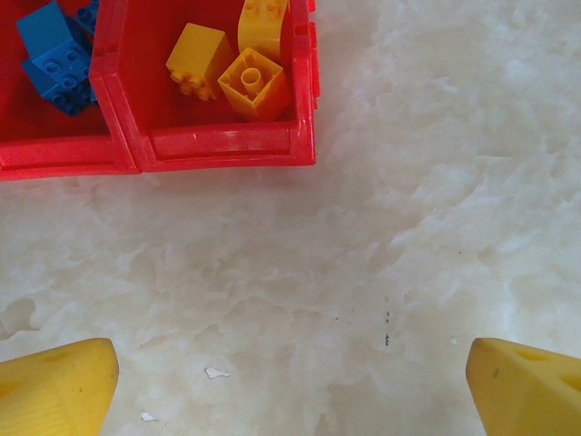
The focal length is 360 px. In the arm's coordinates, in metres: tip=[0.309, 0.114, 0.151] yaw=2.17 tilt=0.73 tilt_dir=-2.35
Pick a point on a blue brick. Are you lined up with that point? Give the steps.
Blue brick: pixel (57, 44)
Spot straight below the gripper: (329, 334)
Gap right in the image: about -0.169 m
Gap up in the image: about 0.183 m
Image right, in the arm's axes = (cos(yaw), sin(yaw)) = (cos(2.17), sin(2.17)) = (-0.564, 0.826)
Image up, in the arm's axes = (-sin(yaw), cos(yaw)) = (-0.826, -0.564)
Move = gap right * image right + gap up * image up = -0.169 * (-0.564, 0.826) + 0.183 * (-0.826, -0.564) = (-0.056, -0.243) m
New position = tip + move = (0.309, 0.114) + (-0.056, -0.243) = (0.253, -0.129) m
Distance to move = sqrt((-0.056)^2 + (-0.243)^2) = 0.249 m
Lined up (within 0.02 m)? 0.249 >= 0.02, so no
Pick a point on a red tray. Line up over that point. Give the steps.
Red tray: pixel (148, 127)
Spot straight below the gripper: (329, 334)
Gap right in the image: about -0.112 m
Gap up in the image: about 0.131 m
Image right, in the arm's axes = (cos(yaw), sin(yaw)) = (cos(2.17), sin(2.17)) = (-0.564, 0.826)
Image up, in the arm's axes = (-sin(yaw), cos(yaw)) = (-0.826, -0.564)
Move = gap right * image right + gap up * image up = -0.112 * (-0.564, 0.826) + 0.131 * (-0.826, -0.564) = (-0.045, -0.166) m
New position = tip + move = (0.309, 0.114) + (-0.045, -0.166) = (0.264, -0.052) m
Distance to move = sqrt((-0.045)^2 + (-0.166)^2) = 0.172 m
Lined up to begin with (within 0.02 m)? 0.172 >= 0.02, so no
